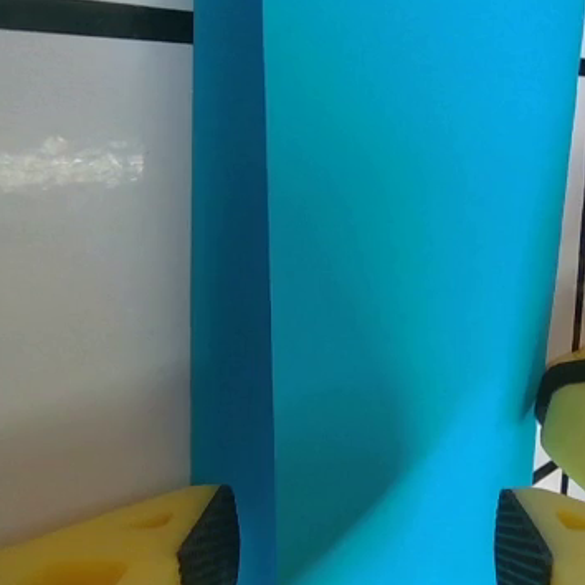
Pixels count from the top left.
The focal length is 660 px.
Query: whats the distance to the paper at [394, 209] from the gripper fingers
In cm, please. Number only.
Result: 4.7
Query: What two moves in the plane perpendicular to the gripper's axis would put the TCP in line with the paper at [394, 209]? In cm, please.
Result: 0.4 right / 3.5 up
